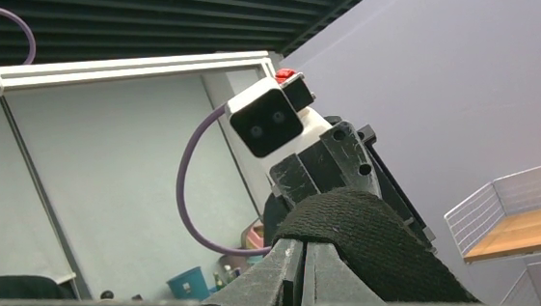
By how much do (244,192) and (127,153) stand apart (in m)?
1.04

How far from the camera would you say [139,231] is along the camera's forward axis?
124.74 inches

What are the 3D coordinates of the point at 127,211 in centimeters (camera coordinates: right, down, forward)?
(-102.5, 43.3, 317.7)

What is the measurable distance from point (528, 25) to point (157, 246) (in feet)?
9.85

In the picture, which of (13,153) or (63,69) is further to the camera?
(13,153)

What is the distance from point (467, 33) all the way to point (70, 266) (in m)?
2.88

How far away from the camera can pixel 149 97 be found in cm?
361.7

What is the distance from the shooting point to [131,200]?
3.22 metres

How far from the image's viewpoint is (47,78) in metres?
0.67

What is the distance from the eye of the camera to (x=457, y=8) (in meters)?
0.71

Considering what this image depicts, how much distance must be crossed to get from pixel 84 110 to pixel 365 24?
112.66 inches

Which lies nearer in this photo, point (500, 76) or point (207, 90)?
point (500, 76)

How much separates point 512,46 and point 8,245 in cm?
297.3

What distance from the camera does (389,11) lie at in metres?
0.82

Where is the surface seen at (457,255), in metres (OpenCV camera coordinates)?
(0.370, 0.202, 0.778)

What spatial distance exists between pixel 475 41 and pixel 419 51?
0.11m

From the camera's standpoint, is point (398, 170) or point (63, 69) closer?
point (63, 69)

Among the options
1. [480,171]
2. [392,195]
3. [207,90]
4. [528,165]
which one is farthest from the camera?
[207,90]

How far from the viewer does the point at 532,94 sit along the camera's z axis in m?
0.64

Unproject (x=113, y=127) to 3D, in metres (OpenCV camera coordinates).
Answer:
(-1.171, -0.183, 3.343)

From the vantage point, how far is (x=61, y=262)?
9.353 feet

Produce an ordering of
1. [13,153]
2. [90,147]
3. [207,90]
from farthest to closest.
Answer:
[207,90] > [90,147] > [13,153]

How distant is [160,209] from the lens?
10.885 ft
